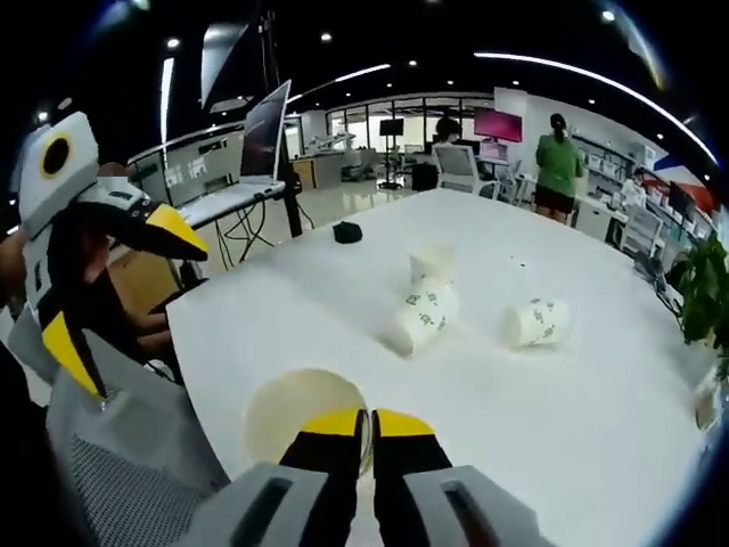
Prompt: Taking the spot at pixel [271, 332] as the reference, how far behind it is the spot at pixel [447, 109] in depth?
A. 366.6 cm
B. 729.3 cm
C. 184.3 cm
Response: A

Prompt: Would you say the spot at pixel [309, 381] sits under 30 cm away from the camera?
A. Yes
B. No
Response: A

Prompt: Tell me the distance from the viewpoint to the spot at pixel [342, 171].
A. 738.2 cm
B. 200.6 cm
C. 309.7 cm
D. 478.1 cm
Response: D

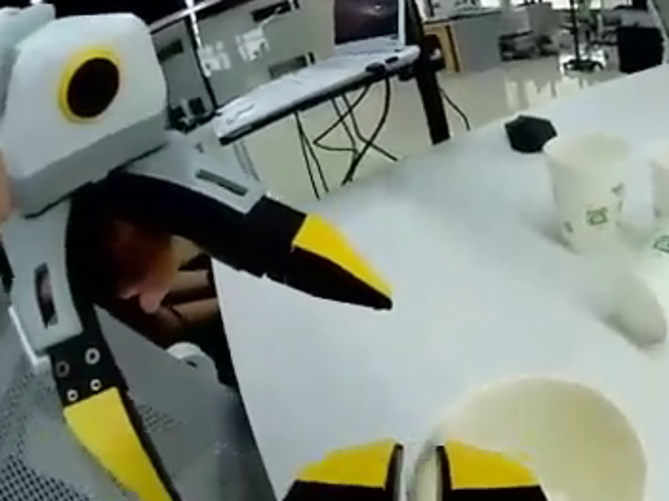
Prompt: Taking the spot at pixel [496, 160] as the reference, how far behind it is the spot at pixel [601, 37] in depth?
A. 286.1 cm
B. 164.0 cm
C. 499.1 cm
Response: A

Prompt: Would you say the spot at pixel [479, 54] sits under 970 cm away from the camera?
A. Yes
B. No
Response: A

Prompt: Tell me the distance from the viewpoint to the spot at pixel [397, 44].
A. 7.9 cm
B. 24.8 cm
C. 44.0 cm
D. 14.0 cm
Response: C

